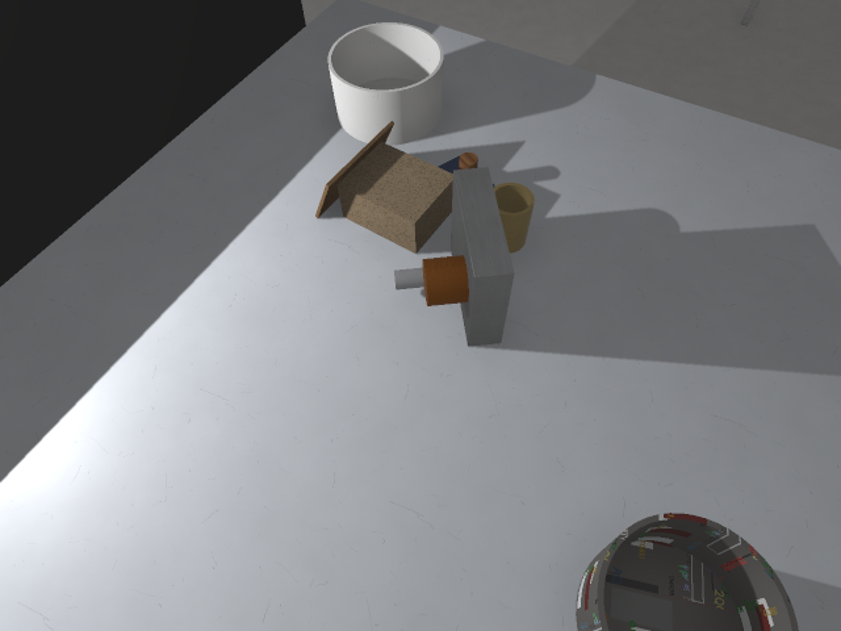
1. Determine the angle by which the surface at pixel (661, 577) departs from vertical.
90°
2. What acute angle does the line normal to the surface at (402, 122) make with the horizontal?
1°
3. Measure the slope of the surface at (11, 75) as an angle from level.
90°
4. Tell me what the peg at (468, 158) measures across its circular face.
21 millimetres
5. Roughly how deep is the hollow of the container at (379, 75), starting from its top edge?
75 millimetres
